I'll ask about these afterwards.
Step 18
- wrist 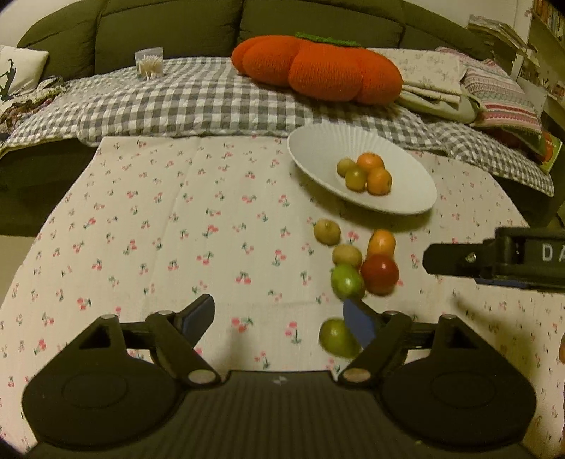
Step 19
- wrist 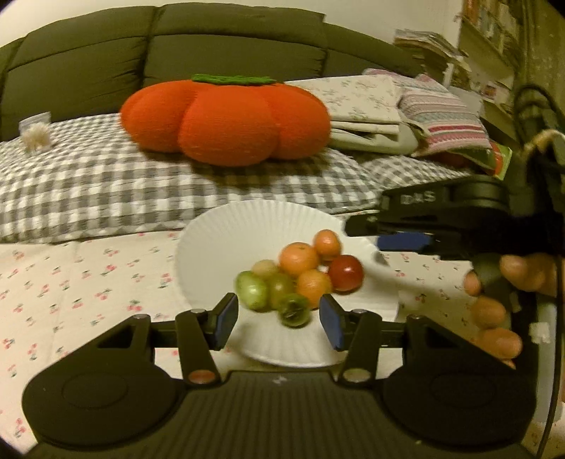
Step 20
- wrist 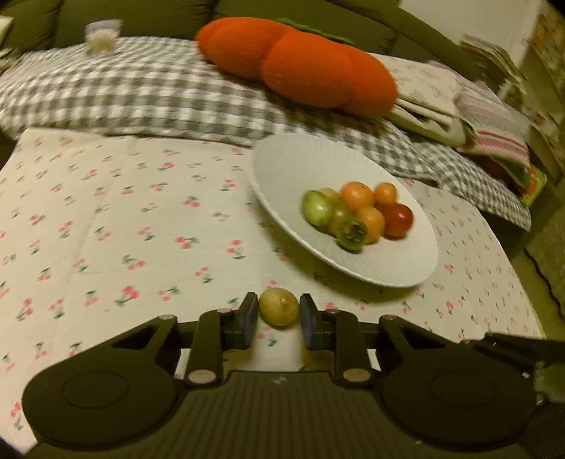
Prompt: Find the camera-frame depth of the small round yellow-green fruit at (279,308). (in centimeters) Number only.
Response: 15.5

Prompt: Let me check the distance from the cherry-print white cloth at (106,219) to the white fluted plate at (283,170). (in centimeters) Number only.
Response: 17.0

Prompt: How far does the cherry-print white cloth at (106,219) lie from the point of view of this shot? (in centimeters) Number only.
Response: 18.7

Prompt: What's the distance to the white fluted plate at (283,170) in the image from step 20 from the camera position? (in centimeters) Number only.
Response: 25.1

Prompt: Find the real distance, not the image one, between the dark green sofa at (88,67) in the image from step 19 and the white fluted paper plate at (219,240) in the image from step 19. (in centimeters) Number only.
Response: 75.3

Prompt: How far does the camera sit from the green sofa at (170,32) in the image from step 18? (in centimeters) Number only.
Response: 63.3

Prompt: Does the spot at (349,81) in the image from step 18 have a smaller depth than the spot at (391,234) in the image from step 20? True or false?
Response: False.

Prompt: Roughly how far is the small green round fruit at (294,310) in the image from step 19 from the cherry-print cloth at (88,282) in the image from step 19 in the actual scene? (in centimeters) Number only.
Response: 20.9

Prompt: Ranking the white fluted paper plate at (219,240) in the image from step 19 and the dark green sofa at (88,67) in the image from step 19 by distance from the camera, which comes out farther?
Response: dark green sofa

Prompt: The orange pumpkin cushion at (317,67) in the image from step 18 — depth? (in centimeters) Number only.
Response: 35.7

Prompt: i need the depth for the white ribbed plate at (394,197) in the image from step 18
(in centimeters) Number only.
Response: 31.2

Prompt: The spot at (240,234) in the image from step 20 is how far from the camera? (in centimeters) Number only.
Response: 21.5

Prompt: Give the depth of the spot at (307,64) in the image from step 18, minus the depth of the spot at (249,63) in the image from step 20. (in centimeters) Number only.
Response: 7.1

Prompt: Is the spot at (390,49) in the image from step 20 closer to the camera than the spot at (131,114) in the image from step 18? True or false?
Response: False.

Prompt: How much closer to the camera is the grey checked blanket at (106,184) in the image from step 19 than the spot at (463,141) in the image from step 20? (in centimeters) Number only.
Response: 22.5

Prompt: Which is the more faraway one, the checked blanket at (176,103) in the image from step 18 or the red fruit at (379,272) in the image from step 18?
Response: checked blanket

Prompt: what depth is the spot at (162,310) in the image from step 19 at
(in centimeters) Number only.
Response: 21.0

